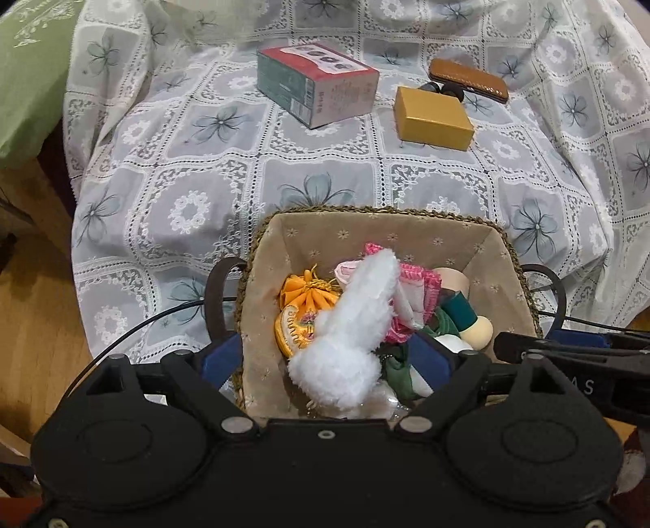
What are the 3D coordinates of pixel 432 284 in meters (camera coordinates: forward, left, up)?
(0.234, -0.085, -0.016)

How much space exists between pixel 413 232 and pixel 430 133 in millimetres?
128

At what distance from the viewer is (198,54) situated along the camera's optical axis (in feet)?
1.41

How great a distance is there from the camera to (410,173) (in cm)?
27.3

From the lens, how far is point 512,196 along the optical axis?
27.3 centimetres

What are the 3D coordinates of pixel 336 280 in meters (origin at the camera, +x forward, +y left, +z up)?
(0.260, -0.008, -0.014)

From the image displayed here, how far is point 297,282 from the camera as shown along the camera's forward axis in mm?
250

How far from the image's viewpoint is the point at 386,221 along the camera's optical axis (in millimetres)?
253

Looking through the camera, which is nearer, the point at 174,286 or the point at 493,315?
the point at 493,315

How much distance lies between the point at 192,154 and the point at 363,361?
261mm

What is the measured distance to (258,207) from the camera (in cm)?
25.2

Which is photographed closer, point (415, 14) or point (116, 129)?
point (116, 129)

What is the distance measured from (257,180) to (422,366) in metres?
0.21

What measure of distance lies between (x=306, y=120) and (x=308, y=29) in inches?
11.38

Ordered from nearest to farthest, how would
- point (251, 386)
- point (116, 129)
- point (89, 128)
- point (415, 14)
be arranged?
point (251, 386) → point (89, 128) → point (116, 129) → point (415, 14)

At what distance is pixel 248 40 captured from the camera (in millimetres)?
443

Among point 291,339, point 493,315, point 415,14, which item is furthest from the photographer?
point 415,14

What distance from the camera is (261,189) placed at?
0.845 feet

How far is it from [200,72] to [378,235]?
392 mm

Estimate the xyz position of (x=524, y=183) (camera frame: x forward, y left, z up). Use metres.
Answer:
(0.281, -0.223, 0.092)

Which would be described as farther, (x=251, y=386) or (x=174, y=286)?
(x=174, y=286)

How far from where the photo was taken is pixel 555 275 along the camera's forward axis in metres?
0.20

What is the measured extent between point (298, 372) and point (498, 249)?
0.678ft
